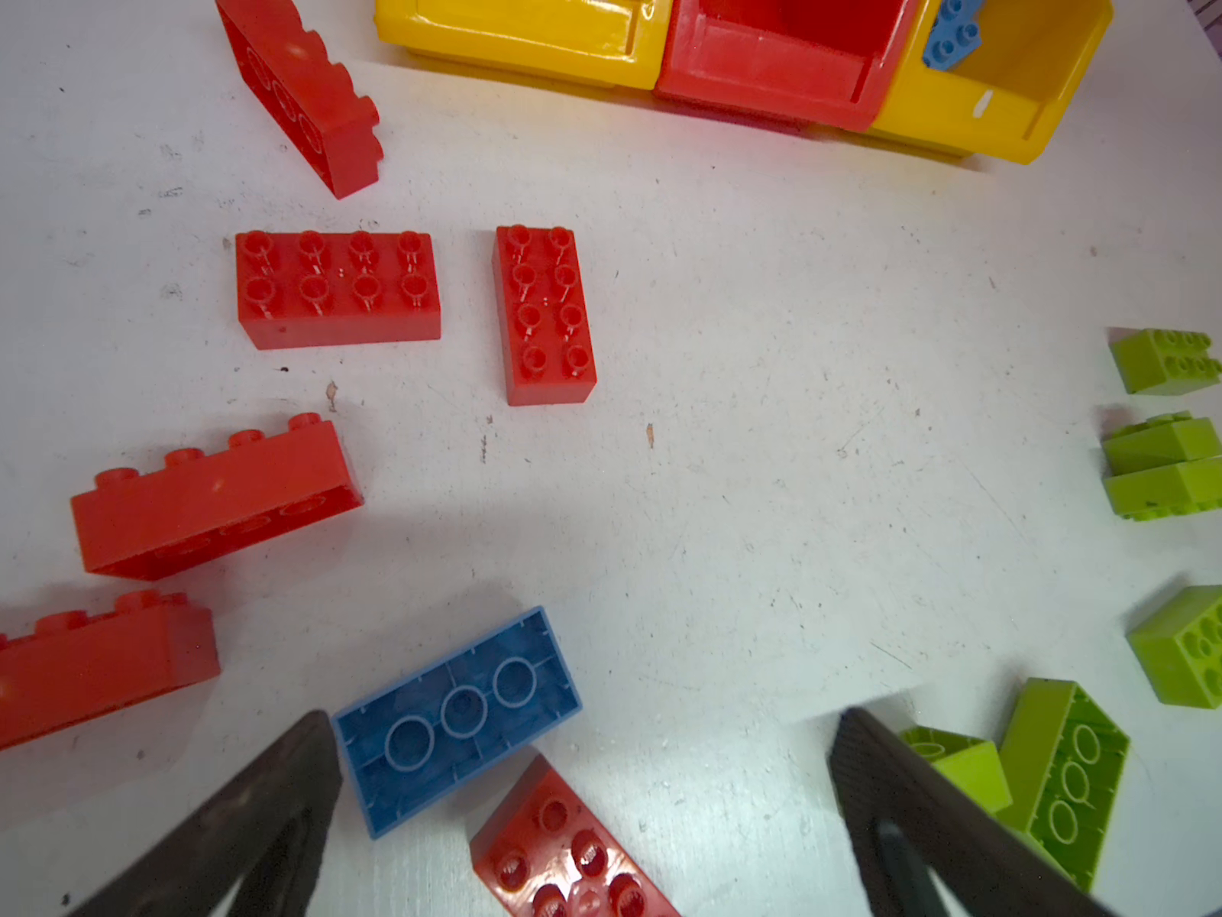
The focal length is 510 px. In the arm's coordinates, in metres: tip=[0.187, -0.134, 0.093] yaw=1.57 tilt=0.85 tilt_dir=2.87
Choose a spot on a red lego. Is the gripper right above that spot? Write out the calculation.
Red lego: pixel (17, 698)
Spot straight below the gripper: (514, 706)
Gap right in the image ≈ -0.117 m
Gap up in the image ≈ 0.007 m
Image right, in the arm's axes = (cos(yaw), sin(yaw)) = (cos(1.57), sin(1.57)) = (0.001, 1.000)
Image up, in the arm's axes = (-sin(yaw), cos(yaw)) = (-1.000, 0.001)
Move = gap right · image right + gap up · image up = -0.117 · (0.001, 1.000) + 0.007 · (-1.000, 0.001) = (-0.007, -0.117) m
Goal = tip + move = (0.187, -0.134) + (-0.007, -0.117) = (0.180, -0.251) m
Distance to move = √((-0.007)² + (-0.117)²) = 0.117 m
Lined up (within 0.02 m)? 0.117 ≥ 0.02, so no
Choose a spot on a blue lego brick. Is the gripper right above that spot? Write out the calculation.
Blue lego brick: pixel (450, 720)
Spot straight below the gripper: (514, 706)
Gap right in the image ≈ -0.019 m
Gap up in the image ≈ -0.003 m
Image right, in the arm's axes = (cos(yaw), sin(yaw)) = (cos(1.57), sin(1.57)) = (0.001, 1.000)
Image up, in the arm's axes = (-sin(yaw), cos(yaw)) = (-1.000, 0.001)
Move = gap right · image right + gap up · image up = -0.019 · (0.001, 1.000) + (-0.003) · (-1.000, 0.001) = (0.003, -0.019) m
Goal = tip + move = (0.187, -0.134) + (0.003, -0.019) = (0.190, -0.153) m
Distance to move = √(0.003² + (-0.019)²) = 0.019 m
Lined up (within 0.02 m)? 0.019 < 0.02, so yes
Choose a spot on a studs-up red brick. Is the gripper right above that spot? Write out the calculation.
Studs-up red brick: pixel (537, 262)
Spot straight below the gripper: (514, 706)
Gap right in the image ≈ 0.003 m
Gap up in the image ≈ 0.150 m
Image right, in the arm's axes = (cos(yaw), sin(yaw)) = (cos(1.57), sin(1.57)) = (0.001, 1.000)
Image up, in the arm's axes = (-sin(yaw), cos(yaw)) = (-1.000, 0.001)
Move = gap right · image right + gap up · image up = 0.003 · (0.001, 1.000) + 0.150 · (-1.000, 0.001) = (-0.150, 0.003) m
Goal = tip + move = (0.187, -0.134) + (-0.150, 0.003) = (0.037, -0.131) m
Distance to move = √((-0.150)² + 0.003²) = 0.150 m
Lined up (within 0.02 m)? 0.150 ≥ 0.02, so no
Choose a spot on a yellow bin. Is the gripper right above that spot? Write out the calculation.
Yellow bin: pixel (990, 106)
Spot straight below the gripper: (514, 706)
Gap right in the image ≈ 0.242 m
Gap up in the image ≈ 0.270 m
Image right, in the arm's axes = (cos(yaw), sin(yaw)) = (cos(1.57), sin(1.57)) = (0.001, 1.000)
Image up, in the arm's axes = (-sin(yaw), cos(yaw)) = (-1.000, 0.001)
Move = gap right · image right + gap up · image up = 0.242 · (0.001, 1.000) + 0.270 · (-1.000, 0.001) = (-0.270, 0.242) m
Goal = tip + move = (0.187, -0.134) + (-0.270, 0.242) = (-0.083, 0.108) m
Distance to move = √((-0.270)² + 0.242²) = 0.363 m
Lined up (within 0.02 m)? 0.363 ≥ 0.02, so no
